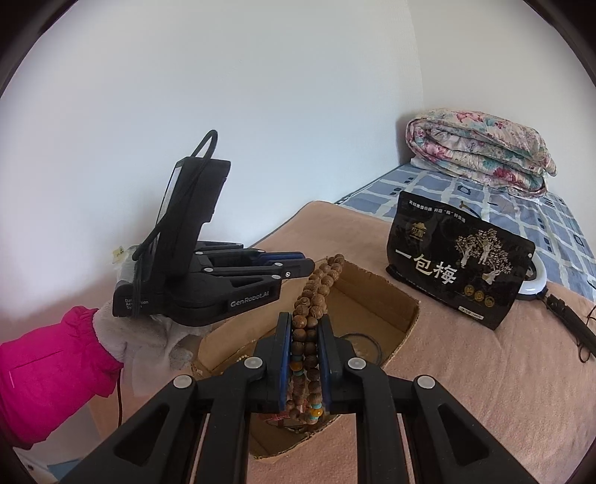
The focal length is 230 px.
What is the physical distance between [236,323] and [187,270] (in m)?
0.17

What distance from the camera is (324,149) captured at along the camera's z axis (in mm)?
598

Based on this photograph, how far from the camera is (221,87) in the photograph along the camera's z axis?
0.33 meters

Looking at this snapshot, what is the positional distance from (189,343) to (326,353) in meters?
0.14

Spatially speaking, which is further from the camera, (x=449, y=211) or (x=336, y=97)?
(x=336, y=97)

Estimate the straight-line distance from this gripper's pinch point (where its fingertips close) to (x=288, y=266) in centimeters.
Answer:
7.9

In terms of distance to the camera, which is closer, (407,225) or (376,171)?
(407,225)

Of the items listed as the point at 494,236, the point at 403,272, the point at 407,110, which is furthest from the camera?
the point at 407,110

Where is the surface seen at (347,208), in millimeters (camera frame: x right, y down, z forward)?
(142, -147, 651)

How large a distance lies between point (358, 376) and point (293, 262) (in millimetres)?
148

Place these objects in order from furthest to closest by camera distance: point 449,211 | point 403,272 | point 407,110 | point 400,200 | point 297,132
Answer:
point 407,110
point 297,132
point 403,272
point 400,200
point 449,211

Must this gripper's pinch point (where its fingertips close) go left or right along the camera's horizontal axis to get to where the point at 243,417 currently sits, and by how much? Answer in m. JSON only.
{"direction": "left", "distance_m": 0.017}

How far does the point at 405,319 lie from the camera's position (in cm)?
28.3

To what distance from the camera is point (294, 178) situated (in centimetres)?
56.2

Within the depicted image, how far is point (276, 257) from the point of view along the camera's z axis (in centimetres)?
22.2

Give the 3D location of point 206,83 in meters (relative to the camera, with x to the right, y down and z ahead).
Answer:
(-0.171, -0.325, 0.310)

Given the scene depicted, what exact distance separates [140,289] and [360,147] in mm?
790

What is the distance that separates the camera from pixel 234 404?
0.187 feet

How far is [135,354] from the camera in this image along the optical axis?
0.14m

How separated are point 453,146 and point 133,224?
1.12 metres

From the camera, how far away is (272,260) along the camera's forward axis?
0.709 feet

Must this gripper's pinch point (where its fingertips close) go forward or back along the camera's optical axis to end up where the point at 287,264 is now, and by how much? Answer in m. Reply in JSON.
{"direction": "forward", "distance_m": 0.074}

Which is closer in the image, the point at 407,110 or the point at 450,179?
the point at 450,179

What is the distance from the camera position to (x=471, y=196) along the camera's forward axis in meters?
0.63

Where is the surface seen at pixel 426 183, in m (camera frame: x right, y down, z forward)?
(0.496, -0.291, 0.760)

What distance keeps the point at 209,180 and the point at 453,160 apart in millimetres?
1040

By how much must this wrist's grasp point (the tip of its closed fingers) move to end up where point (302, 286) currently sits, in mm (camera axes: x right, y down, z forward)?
(5, 6, 213)
